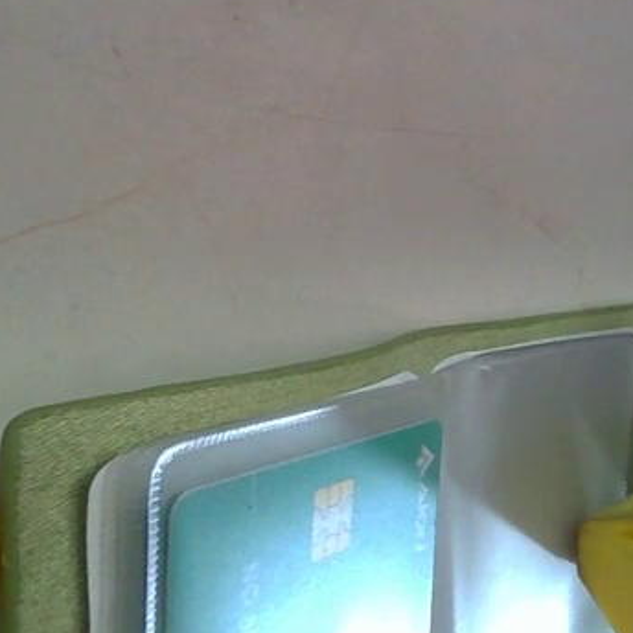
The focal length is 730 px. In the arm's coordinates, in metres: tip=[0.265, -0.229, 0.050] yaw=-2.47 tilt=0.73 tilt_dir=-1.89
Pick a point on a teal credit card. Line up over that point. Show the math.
Teal credit card: at (300, 560)
Spot straight below the gripper: (284, 480)
Error right in the image ≈ 0.003 m
Error up in the image ≈ -0.014 m
Image right, in the arm's axes = (cos(yaw), sin(yaw)) = (cos(-2.47), sin(-2.47)) = (-0.783, -0.622)
Image up, in the arm's axes = (-sin(yaw), cos(yaw)) = (0.622, -0.783)
Move = error right × image right + error up × image up = 0.003 × (-0.783, -0.622) + (-0.014) × (0.622, -0.783) = (-0.011, 0.009) m
Target = tip + move = (0.265, -0.229) + (-0.011, 0.009) = (0.254, -0.220) m
Length of the move = √((-0.011)² + 0.009²) = 0.014 m
Lined up already (within 0.02 m)? 0.014 < 0.02, so yes
